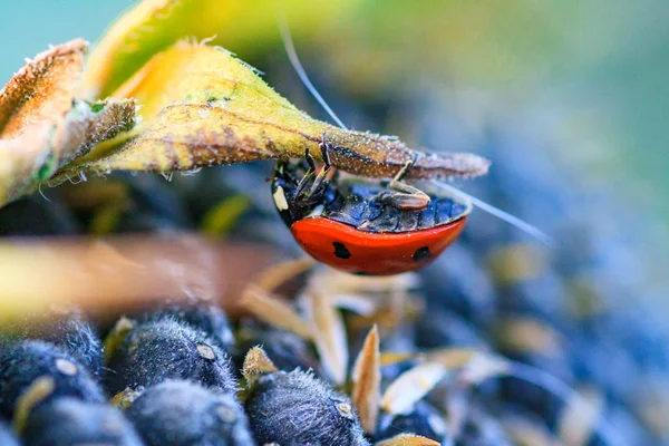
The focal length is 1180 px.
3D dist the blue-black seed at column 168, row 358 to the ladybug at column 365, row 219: 14 mm
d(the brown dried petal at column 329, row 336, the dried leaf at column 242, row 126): 12 mm
